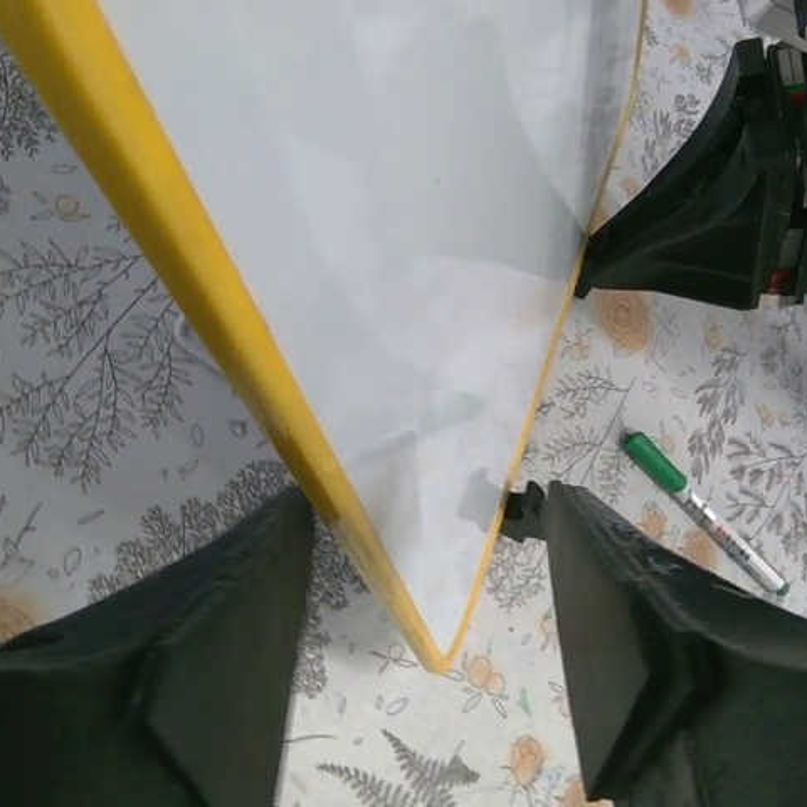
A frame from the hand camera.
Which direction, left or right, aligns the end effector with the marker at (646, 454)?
Right
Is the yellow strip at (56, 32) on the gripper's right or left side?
Left
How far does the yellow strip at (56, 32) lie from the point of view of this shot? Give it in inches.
2.2 inches
